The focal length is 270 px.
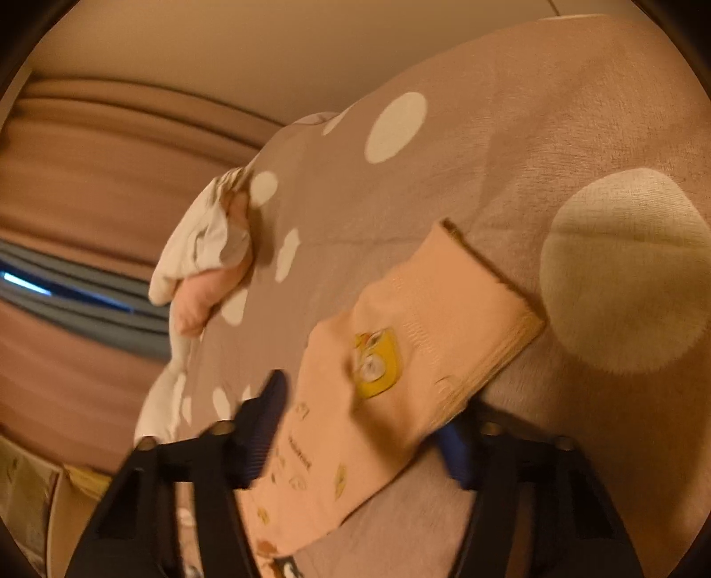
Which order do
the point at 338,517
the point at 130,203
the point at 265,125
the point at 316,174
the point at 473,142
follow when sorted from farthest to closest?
the point at 265,125, the point at 130,203, the point at 316,174, the point at 338,517, the point at 473,142

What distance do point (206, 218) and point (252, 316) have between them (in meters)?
0.168

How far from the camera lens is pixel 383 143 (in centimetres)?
19.4

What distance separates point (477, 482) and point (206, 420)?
0.591 m

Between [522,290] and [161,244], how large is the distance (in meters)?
1.328

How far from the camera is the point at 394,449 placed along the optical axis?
113mm

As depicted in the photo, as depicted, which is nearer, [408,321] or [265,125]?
[408,321]

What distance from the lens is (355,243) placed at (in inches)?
7.83

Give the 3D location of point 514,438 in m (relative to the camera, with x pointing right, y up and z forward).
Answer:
(0.047, -0.040, 0.064)

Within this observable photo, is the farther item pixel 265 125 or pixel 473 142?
pixel 265 125

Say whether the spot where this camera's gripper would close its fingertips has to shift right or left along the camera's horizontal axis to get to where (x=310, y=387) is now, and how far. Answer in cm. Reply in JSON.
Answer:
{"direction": "left", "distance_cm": 2.9}

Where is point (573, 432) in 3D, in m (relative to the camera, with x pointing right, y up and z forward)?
(0.070, -0.041, 0.059)

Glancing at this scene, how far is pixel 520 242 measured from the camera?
0.299 feet

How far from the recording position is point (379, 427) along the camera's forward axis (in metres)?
0.121

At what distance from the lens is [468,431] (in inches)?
2.91

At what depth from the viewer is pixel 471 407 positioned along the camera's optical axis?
9.2 centimetres

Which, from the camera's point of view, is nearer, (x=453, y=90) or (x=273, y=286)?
(x=453, y=90)

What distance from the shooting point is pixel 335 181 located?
26.1 centimetres

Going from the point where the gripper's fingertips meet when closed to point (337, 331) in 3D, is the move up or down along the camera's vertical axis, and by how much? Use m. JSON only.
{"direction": "up", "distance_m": 0.021}

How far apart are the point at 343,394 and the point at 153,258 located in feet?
4.169

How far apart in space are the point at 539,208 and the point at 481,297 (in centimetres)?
4.4

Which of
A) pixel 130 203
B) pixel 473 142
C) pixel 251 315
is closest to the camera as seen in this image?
pixel 473 142

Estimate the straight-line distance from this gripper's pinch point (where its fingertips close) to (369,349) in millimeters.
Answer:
17

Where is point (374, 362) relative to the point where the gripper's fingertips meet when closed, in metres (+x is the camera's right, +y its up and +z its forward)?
(0.009, 0.009, 0.001)

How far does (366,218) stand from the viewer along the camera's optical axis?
0.194m

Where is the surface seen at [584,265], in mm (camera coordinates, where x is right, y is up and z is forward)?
(76, 13, 67)

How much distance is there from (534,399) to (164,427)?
3.124 ft
